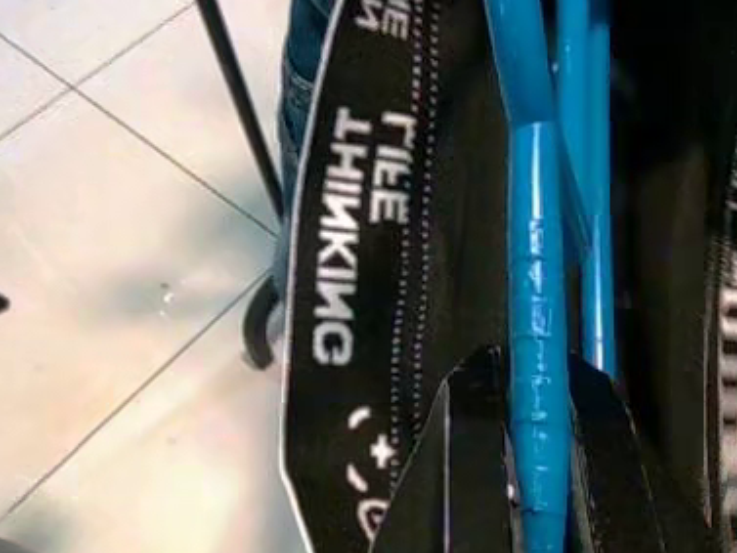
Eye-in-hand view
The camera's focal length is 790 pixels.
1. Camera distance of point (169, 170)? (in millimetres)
1189
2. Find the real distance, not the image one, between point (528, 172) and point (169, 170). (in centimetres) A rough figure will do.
115
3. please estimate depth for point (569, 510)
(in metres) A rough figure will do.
0.08
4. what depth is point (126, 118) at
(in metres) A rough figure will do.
1.25
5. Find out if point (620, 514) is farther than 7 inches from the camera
no
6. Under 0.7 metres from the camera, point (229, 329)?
no
